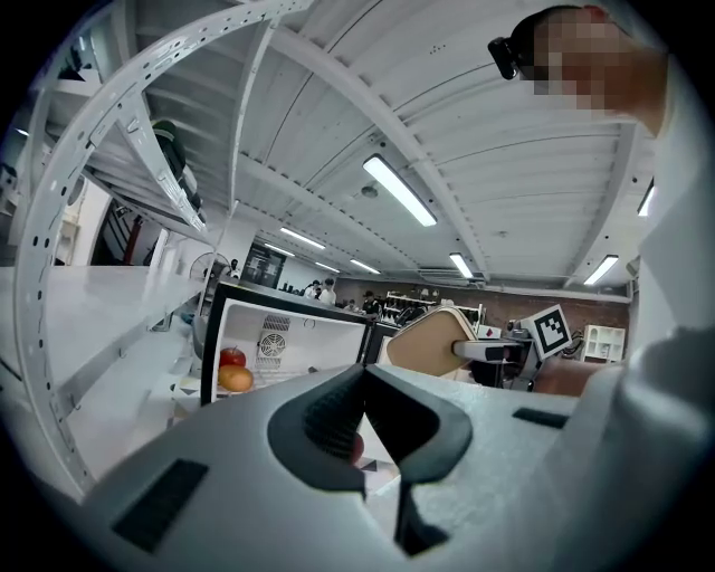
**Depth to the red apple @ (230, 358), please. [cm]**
36.6 cm.

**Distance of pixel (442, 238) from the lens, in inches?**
117.2 in.

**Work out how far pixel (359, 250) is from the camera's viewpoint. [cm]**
485.9 cm.

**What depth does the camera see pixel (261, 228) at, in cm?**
426.4 cm.

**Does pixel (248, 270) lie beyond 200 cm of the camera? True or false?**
True.

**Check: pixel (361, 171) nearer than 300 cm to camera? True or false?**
True.

